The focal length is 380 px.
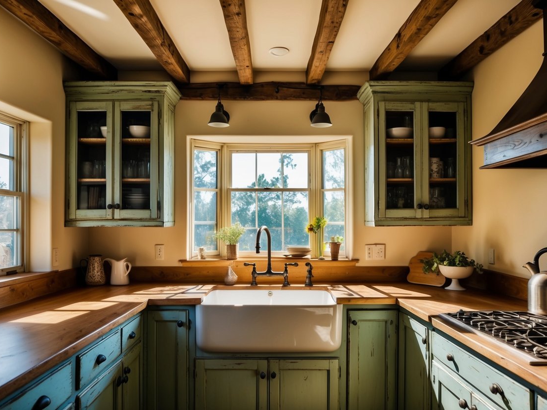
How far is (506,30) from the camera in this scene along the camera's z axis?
225 cm

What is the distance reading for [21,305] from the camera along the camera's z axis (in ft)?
7.05

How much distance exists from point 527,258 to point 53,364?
247 cm

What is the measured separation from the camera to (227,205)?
3.31 m

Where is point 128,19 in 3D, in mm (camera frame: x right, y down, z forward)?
(-788, -1005, 2060)

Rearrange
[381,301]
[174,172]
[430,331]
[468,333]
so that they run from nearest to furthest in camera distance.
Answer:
[468,333]
[430,331]
[381,301]
[174,172]

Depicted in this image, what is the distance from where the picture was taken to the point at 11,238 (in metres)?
2.37

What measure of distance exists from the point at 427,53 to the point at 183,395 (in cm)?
285

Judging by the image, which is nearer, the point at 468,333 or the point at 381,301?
the point at 468,333

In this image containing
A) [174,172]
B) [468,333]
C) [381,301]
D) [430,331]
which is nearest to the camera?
[468,333]

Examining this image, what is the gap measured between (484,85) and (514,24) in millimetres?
541

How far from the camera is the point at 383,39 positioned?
8.34 feet

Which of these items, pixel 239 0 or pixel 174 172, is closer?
pixel 239 0

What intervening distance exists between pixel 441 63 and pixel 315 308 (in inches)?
82.4

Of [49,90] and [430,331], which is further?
[49,90]

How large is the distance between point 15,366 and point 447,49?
301cm

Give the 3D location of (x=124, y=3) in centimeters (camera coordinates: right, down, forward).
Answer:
(-74, -100, 187)

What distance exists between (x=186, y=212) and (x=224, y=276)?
600 millimetres

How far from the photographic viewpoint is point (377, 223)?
109 inches

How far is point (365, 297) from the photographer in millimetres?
2448

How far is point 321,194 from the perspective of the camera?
131 inches

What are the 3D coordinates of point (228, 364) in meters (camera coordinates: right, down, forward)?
(-0.28, 1.00, 2.38)

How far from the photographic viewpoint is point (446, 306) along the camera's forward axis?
216cm
